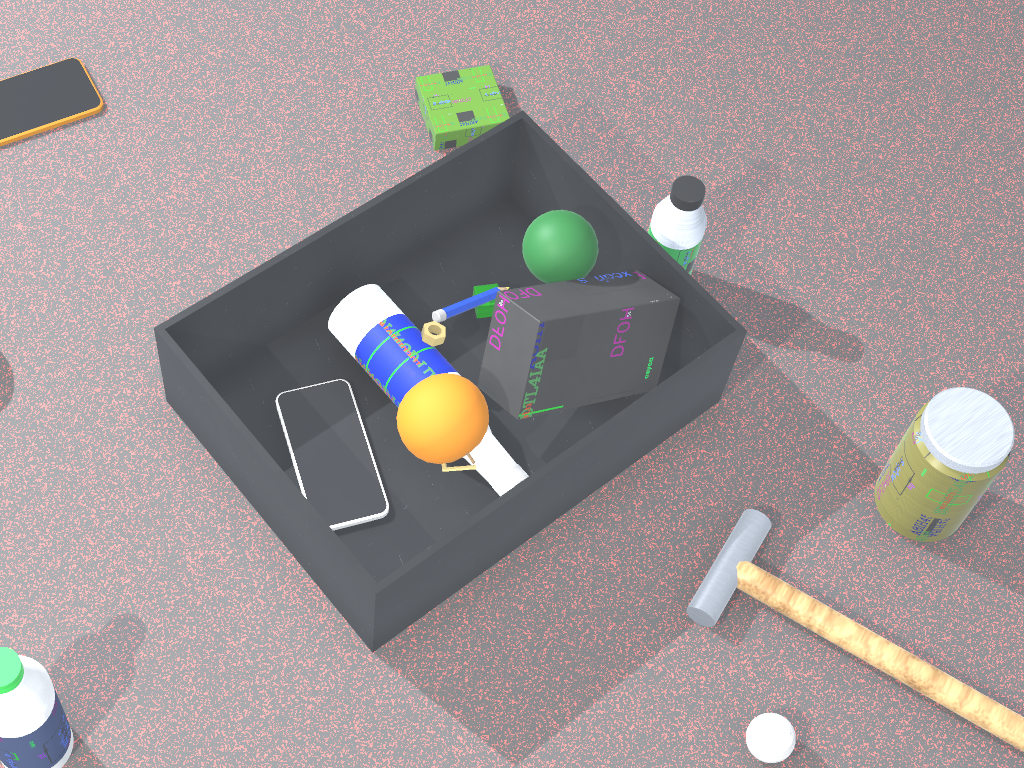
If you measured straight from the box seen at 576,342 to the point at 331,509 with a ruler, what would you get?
about 0.25 meters
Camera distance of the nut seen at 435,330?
about 1.45 meters
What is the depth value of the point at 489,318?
about 1.52 meters
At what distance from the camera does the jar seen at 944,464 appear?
about 1.34 meters
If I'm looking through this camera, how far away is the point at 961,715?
about 1.36 meters
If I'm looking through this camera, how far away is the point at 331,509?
about 1.40 meters
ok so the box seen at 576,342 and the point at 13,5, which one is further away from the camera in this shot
the point at 13,5
